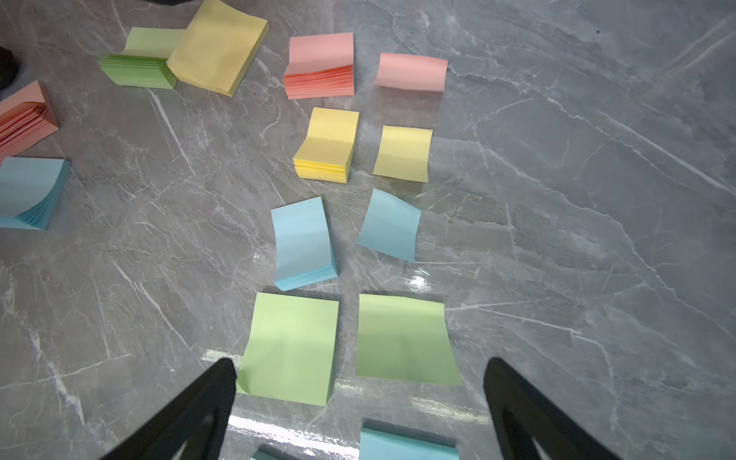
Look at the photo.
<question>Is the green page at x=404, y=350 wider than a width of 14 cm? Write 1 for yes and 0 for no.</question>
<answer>0</answer>
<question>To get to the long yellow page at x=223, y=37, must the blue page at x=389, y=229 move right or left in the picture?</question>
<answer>Left</answer>
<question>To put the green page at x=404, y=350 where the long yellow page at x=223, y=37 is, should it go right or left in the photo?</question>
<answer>Left</answer>
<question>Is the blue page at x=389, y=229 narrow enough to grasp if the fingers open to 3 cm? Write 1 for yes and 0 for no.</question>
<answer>0</answer>
